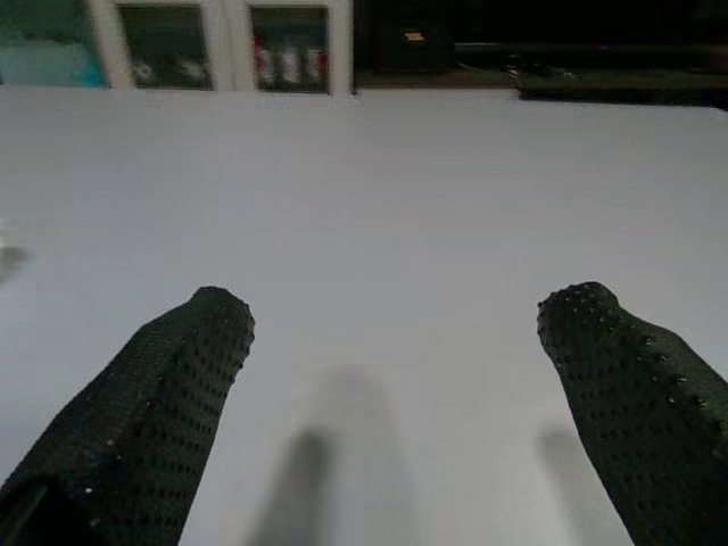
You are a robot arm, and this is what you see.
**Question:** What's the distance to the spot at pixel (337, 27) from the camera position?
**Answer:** 111.8 cm

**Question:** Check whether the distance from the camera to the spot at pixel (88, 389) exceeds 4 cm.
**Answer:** yes

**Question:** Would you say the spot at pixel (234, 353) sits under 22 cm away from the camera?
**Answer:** yes

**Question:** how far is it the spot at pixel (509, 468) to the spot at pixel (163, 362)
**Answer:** 10.9 cm

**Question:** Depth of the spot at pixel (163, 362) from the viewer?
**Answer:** 7.0 cm

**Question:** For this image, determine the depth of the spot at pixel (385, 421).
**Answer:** 15.1 cm

